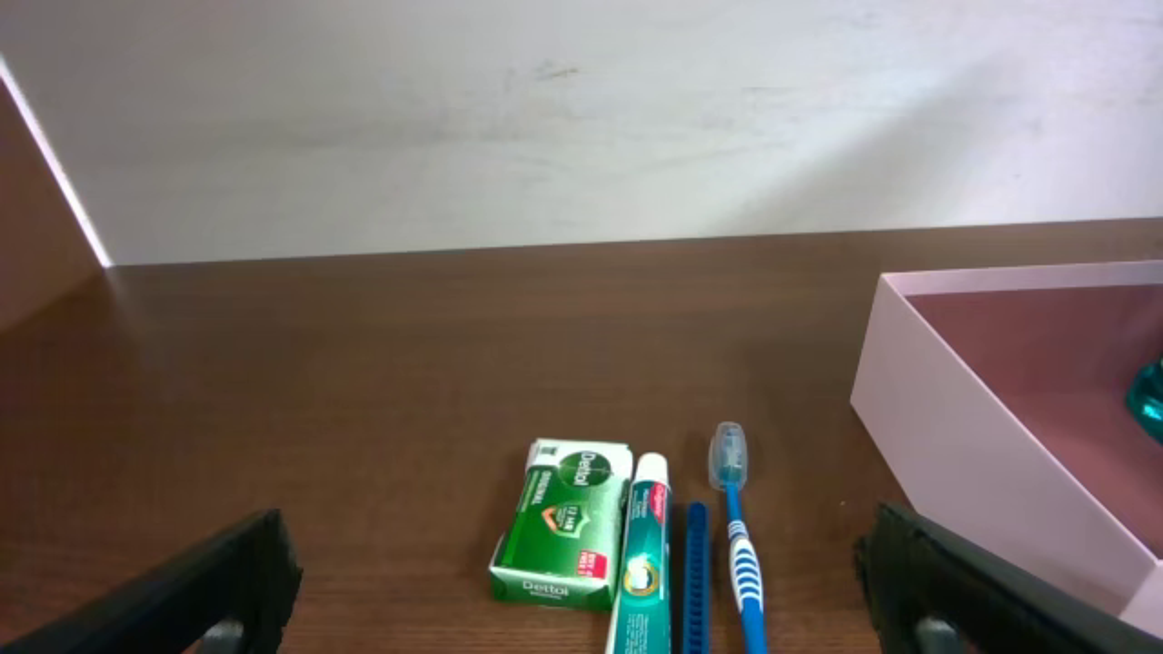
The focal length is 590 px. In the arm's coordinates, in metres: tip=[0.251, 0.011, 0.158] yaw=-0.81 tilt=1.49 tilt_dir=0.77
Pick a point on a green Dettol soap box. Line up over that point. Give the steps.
Green Dettol soap box: pixel (555, 564)
Spot straight below the gripper: below the picture
Error right in the picture: about -0.020 m
Error up in the picture: about 0.107 m
Picture right, in the arm's axes = (cos(yaw), sin(yaw)) = (cos(-0.81), sin(-0.81)) = (0.689, -0.724)
Picture up, in the arm's axes = (-sin(yaw), cos(yaw)) = (0.724, 0.689)
Move = error right * picture right + error up * picture up = -0.020 * (0.689, -0.724) + 0.107 * (0.724, 0.689) = (0.064, 0.088) m
Goal = tip + move = (0.251, 0.011) + (0.064, 0.088) = (0.315, 0.099) m
Distance to move = sqrt(0.064^2 + 0.088^2) = 0.109 m
Lined up before the move (within 0.02 m)? 0.109 >= 0.02, so no
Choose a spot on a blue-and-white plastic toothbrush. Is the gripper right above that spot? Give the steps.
Blue-and-white plastic toothbrush: pixel (729, 445)
Spot straight below the gripper: below the picture
Error right in the picture: about 0.073 m
Error up in the picture: about 0.183 m
Picture right, in the arm's axes = (cos(yaw), sin(yaw)) = (cos(-0.81), sin(-0.81)) = (0.689, -0.724)
Picture up, in the arm's axes = (-sin(yaw), cos(yaw)) = (0.724, 0.689)
Move = error right * picture right + error up * picture up = 0.073 * (0.689, -0.724) + 0.183 * (0.724, 0.689) = (0.183, 0.073) m
Goal = tip + move = (0.251, 0.011) + (0.183, 0.073) = (0.434, 0.084) m
Distance to move = sqrt(0.183^2 + 0.073^2) = 0.197 m
Lined up (within 0.02 m)? 0.197 >= 0.02, so no
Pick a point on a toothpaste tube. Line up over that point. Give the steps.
Toothpaste tube: pixel (640, 625)
Spot straight below the gripper: below the picture
Error right in the picture: about 0.017 m
Error up in the picture: about 0.085 m
Picture right, in the arm's axes = (cos(yaw), sin(yaw)) = (cos(-0.81), sin(-0.81)) = (0.689, -0.724)
Picture up, in the arm's axes = (-sin(yaw), cos(yaw)) = (0.724, 0.689)
Move = error right * picture right + error up * picture up = 0.017 * (0.689, -0.724) + 0.085 * (0.724, 0.689) = (0.073, 0.046) m
Goal = tip + move = (0.251, 0.011) + (0.073, 0.046) = (0.324, 0.057) m
Distance to move = sqrt(0.073^2 + 0.046^2) = 0.086 m
Lined up before the move (within 0.02 m)? 0.086 >= 0.02, so no
